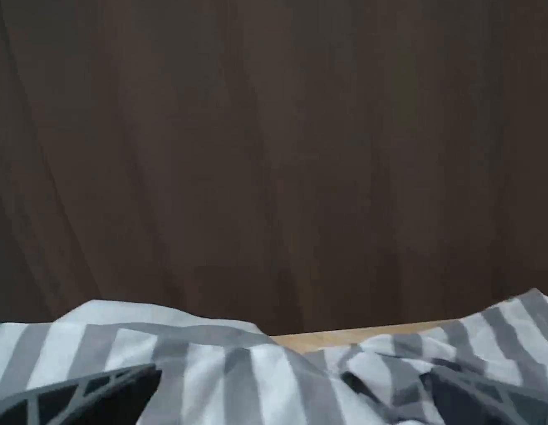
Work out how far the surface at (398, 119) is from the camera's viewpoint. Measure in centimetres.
Maybe 70.8 centimeters.
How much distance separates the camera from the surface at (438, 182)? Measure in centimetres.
About 73.5 centimeters.
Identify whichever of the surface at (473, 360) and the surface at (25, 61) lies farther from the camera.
The surface at (25, 61).
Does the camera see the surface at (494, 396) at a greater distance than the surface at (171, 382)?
No
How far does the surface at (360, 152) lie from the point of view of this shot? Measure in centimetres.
Approximately 74.1 centimeters.
